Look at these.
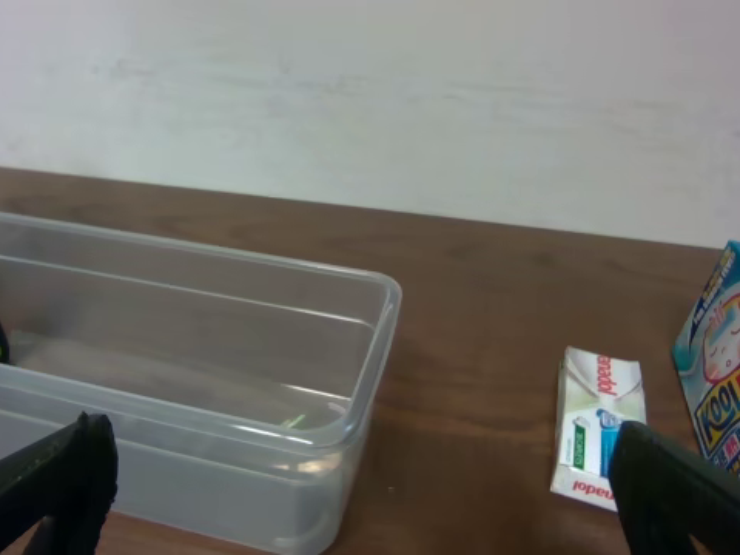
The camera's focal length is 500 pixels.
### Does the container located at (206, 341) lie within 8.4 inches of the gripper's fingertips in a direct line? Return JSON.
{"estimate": false}

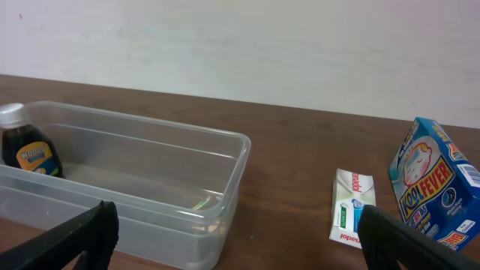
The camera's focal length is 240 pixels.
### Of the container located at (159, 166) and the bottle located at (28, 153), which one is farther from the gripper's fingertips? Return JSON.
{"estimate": "bottle"}

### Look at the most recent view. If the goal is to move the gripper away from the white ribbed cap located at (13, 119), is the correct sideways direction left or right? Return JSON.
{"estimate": "right"}

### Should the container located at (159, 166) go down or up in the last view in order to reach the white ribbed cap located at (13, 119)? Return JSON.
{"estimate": "up"}

